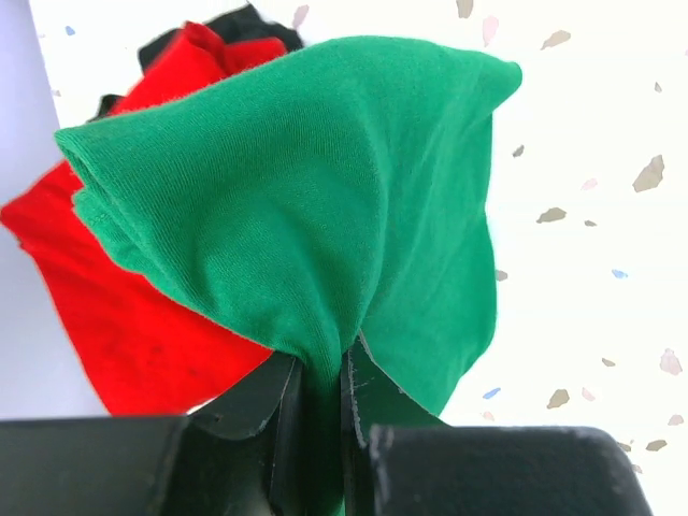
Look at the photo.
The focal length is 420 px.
Need depth of the spot at pixel 657,19 from the camera. Measure in m.
Roughly 0.234m.

Now determine: the spot at pixel 245,176 or the spot at pixel 130,287, which is farther from the camera?
The spot at pixel 130,287.

Kindly provide the distance between the spot at pixel 608,260 and the spot at pixel 130,287. Measure in m.
Roughly 0.327m.

what is distance of the spot at pixel 215,338 to the camera
Measure in m.
Roughly 0.283m.

Can you tell me which is farther away, the spot at pixel 86,172 or the spot at pixel 670,127?
The spot at pixel 670,127.

depth of the spot at pixel 608,260
Measure in m.
Roughly 0.270m.

